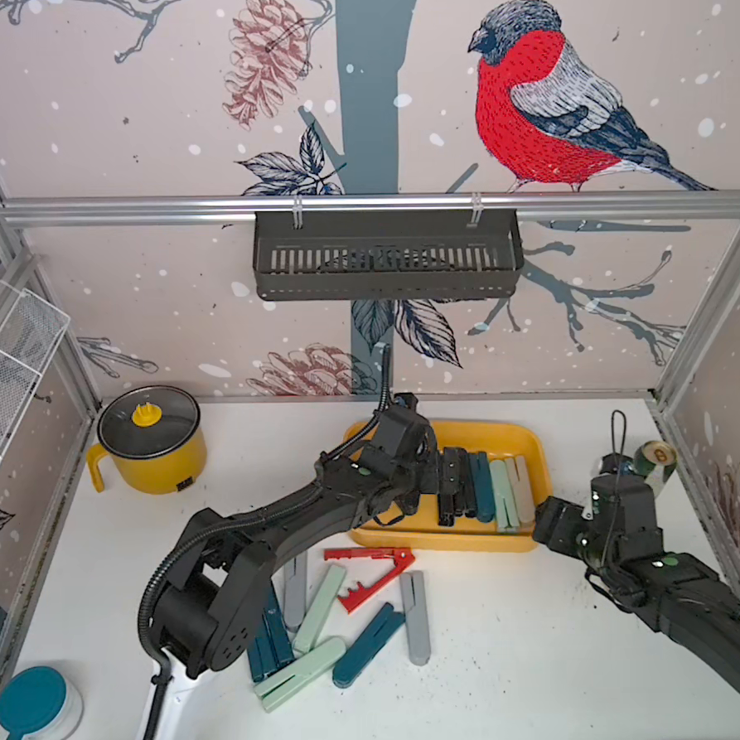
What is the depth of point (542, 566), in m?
0.99
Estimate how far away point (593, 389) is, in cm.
126.9
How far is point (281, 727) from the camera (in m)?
0.84
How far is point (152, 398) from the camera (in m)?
1.07
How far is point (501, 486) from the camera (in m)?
1.06
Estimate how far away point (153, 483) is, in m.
1.08
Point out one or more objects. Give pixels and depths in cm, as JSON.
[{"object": "red open pruning pliers", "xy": [355, 598], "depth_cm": 94.0}, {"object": "dark teal angled pruning pliers", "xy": [385, 626], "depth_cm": 90.3}, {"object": "yellow electric cooking pot", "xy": [156, 444], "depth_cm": 110.0}]
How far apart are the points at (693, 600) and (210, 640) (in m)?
0.45
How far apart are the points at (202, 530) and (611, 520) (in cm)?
43.8
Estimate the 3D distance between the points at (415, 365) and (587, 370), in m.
0.35
